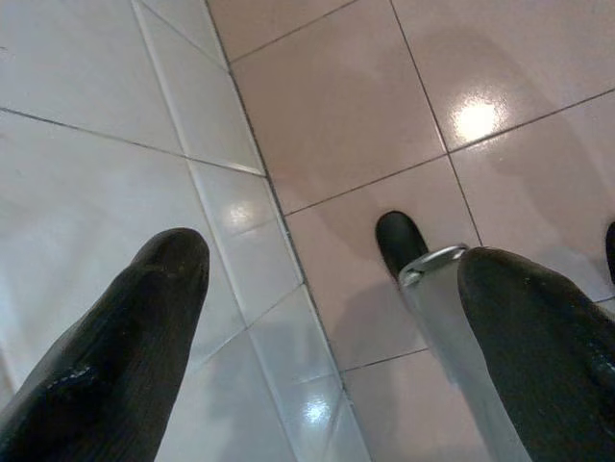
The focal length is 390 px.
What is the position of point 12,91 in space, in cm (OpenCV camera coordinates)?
(-19.7, -8.9, 25.4)

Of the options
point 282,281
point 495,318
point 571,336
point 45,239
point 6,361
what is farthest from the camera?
point 282,281

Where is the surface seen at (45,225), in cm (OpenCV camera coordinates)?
(-16.6, -0.2, 24.0)

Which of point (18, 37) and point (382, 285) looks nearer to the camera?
point (18, 37)

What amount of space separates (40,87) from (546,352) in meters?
0.338

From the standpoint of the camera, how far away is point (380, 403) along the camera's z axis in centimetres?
67.8

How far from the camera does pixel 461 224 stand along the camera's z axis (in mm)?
622

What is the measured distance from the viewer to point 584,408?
0.060 meters

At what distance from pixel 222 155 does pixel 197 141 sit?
0.061 m

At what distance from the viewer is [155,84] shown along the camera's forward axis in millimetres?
423

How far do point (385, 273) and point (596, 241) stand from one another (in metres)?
0.318

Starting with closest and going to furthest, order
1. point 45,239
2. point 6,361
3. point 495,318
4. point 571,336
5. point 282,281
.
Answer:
point 571,336 → point 495,318 → point 6,361 → point 45,239 → point 282,281

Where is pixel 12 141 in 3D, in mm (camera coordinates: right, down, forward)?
(-187, -54, 240)

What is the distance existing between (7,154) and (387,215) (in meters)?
0.525

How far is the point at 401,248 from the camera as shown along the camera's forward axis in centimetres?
63.9

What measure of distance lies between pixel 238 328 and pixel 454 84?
49.2cm

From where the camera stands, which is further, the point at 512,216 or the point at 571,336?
the point at 512,216

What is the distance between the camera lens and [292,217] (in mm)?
689

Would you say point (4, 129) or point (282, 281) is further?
point (282, 281)

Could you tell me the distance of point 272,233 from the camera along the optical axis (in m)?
0.618

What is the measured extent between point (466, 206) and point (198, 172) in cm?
41.4

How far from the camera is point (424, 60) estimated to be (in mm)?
624

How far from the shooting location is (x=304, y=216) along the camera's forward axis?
2.247 ft
